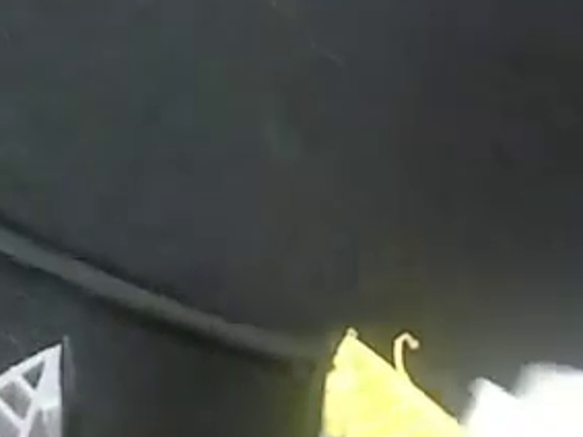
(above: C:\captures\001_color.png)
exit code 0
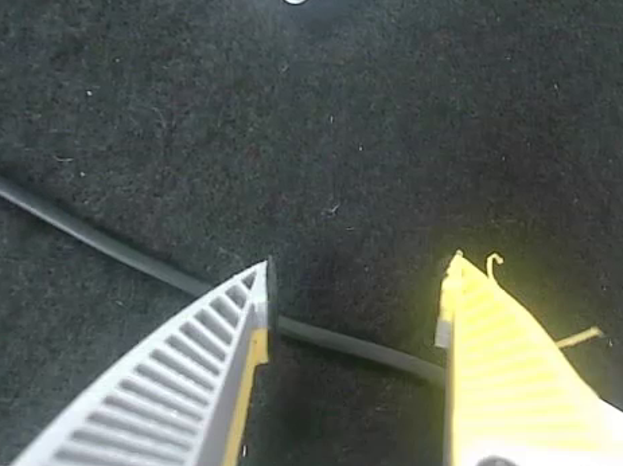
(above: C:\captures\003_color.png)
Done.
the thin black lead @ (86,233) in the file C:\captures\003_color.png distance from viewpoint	14.4 centimeters
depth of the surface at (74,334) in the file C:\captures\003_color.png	14.2 centimeters
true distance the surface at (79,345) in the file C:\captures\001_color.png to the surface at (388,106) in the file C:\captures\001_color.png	6.8 centimeters
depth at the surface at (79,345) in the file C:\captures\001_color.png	14.8 centimeters
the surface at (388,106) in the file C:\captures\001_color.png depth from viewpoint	16.8 centimeters
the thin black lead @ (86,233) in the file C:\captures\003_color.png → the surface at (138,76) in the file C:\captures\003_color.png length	4.1 centimeters
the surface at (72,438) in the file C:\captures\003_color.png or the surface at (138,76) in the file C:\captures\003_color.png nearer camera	the surface at (72,438) in the file C:\captures\003_color.png
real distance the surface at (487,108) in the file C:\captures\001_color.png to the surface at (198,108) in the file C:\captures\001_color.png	5.2 centimeters
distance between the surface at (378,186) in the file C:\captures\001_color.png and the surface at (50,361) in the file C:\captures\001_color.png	7.0 centimeters
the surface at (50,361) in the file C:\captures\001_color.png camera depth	11.8 centimeters
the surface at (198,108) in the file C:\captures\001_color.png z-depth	15.8 centimeters
